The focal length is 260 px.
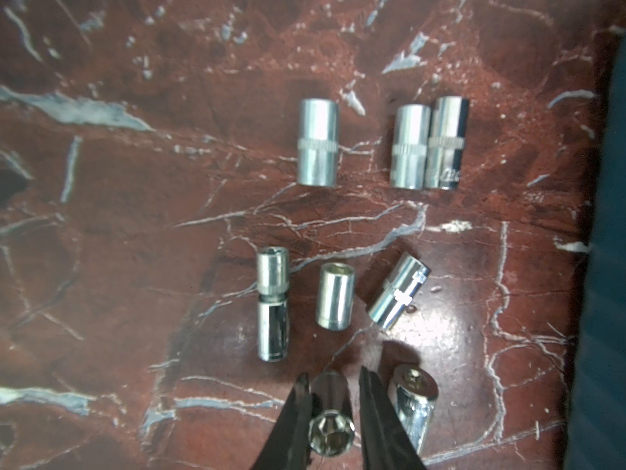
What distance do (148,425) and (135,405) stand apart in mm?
10

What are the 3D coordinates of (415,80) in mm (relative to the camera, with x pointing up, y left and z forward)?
(48, -35, 85)

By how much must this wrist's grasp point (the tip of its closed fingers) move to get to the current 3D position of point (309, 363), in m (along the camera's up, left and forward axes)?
(0.002, 0.010, 0.011)

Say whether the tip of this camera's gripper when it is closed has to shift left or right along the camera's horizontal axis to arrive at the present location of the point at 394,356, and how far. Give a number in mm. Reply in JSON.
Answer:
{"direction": "right", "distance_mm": 24}

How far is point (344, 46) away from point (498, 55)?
51mm

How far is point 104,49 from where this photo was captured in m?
0.088

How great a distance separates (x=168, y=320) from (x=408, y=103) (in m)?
0.114

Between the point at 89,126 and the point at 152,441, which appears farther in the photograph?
the point at 152,441

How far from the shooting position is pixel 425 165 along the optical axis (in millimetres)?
82

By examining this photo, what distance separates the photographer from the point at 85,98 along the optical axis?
91 millimetres

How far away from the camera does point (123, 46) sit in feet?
0.286

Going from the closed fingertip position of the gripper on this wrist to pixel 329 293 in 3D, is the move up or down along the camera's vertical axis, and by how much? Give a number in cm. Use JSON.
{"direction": "up", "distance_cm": 3.2}

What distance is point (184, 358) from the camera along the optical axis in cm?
10.8

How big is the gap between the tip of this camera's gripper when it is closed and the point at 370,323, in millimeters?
23

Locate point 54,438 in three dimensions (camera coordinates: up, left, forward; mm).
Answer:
(-77, 103, 116)

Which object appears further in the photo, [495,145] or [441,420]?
[441,420]

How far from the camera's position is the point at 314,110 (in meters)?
0.077

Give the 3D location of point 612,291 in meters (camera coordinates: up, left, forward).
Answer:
(-0.018, -0.100, 0.078)

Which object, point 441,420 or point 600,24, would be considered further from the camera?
point 441,420

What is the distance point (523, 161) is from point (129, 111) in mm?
135

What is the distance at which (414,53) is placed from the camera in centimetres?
8.3

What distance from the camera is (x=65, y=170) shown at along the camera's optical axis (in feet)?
0.313

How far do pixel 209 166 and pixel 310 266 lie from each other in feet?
0.157

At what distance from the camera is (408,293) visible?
0.288 feet

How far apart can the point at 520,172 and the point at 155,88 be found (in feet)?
0.417
